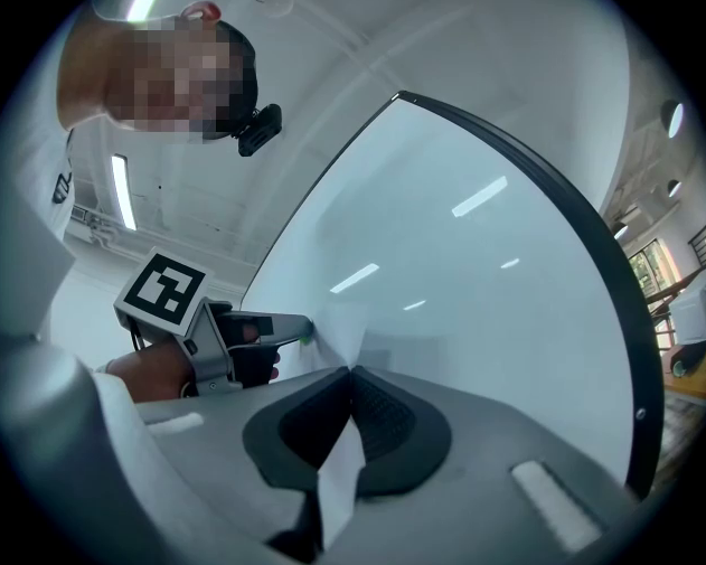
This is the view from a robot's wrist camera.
Camera distance of pixel (x=446, y=260) in inches?
Its depth is about 4.3 in.
Pixel (x=446, y=281) closer than 2 in to the lens? Answer yes or no.
No.
What's the depth to pixel (x=269, y=269) in inches?
19.6 in.
Could you estimate how far pixel (x=323, y=342) is from the camera in inches?
7.4 in, roughly.
